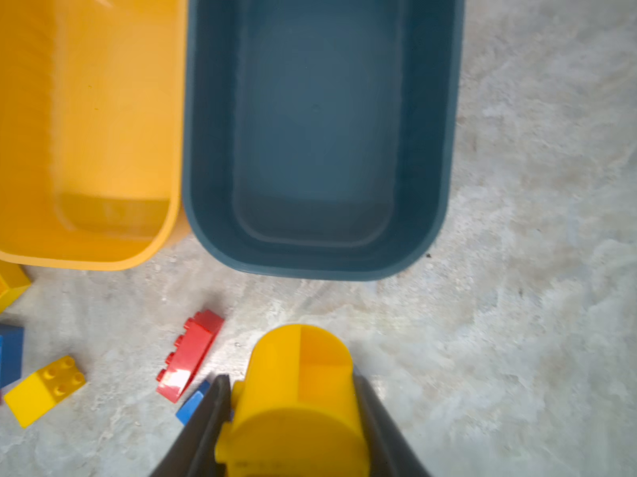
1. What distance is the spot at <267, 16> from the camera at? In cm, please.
Roughly 22.0 centimetres.
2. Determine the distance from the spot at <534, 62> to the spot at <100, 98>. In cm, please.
Roughly 36.2 centimetres.
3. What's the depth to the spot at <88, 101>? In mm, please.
Roughly 219 millimetres.
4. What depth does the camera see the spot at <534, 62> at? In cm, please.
Roughly 23.0 centimetres.
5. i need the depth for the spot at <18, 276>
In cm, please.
Roughly 21.8 centimetres.
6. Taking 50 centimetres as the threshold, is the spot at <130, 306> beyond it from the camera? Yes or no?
No.
